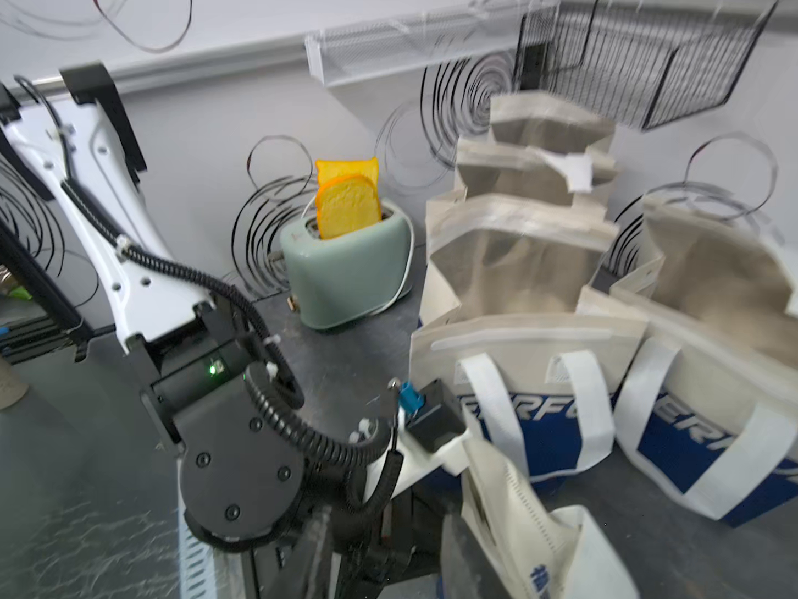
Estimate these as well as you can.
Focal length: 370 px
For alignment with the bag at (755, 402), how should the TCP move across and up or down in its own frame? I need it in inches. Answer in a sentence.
To line the gripper up with the bag at (755, 402) in its own frame, it should move 11.4 inches to the right and 3.7 inches down.
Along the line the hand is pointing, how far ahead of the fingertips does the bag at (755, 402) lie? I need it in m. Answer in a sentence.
In the pointing direction, the distance still to close between the jaws and the bag at (755, 402) is 0.175 metres.
